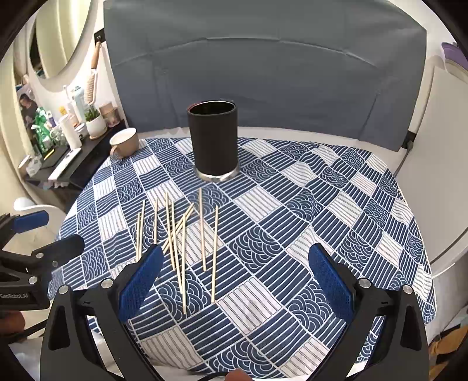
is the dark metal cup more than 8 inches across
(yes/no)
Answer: No.
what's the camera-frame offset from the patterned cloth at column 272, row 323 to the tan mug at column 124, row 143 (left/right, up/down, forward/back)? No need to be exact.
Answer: Left by 16 inches, up by 14 inches, forward by 10 inches.
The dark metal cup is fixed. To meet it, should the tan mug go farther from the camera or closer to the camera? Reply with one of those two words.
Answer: Closer.
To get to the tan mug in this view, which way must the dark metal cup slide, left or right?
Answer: Left.
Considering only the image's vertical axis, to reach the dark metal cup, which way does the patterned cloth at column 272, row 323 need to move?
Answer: Up.
